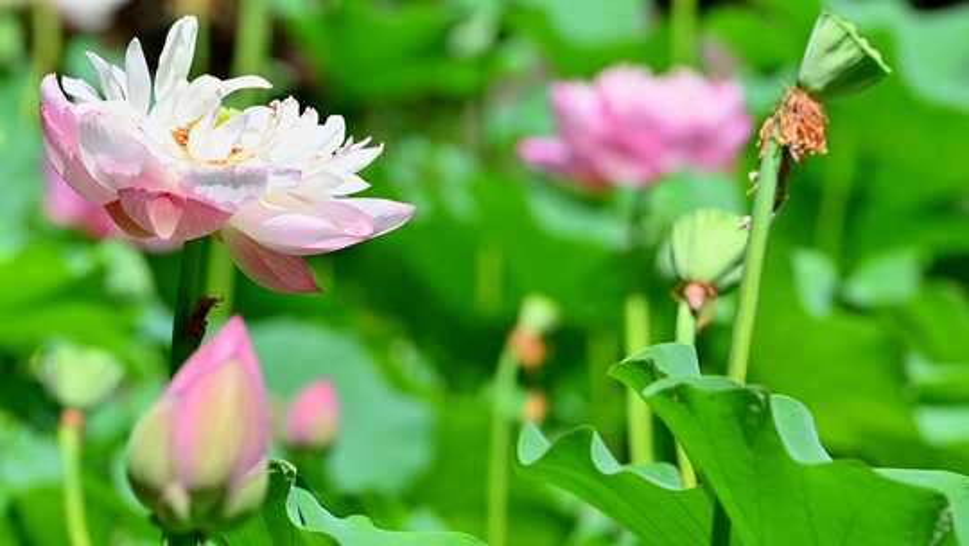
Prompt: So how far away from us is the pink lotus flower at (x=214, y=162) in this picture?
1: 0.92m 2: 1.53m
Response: 2

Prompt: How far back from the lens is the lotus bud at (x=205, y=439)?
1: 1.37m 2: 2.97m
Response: 1

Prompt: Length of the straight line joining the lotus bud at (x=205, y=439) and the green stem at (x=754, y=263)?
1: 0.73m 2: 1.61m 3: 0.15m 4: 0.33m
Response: 4

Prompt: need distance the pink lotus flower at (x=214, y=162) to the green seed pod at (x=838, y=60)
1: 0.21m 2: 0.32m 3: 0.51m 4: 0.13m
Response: 2

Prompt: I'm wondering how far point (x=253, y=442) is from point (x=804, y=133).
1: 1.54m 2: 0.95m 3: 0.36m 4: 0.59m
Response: 3

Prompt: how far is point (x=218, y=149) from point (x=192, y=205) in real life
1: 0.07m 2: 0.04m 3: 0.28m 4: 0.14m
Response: 2

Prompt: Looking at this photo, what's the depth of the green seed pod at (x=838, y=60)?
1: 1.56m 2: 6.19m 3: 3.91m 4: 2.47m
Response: 1

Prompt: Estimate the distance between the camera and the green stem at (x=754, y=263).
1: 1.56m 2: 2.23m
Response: 1

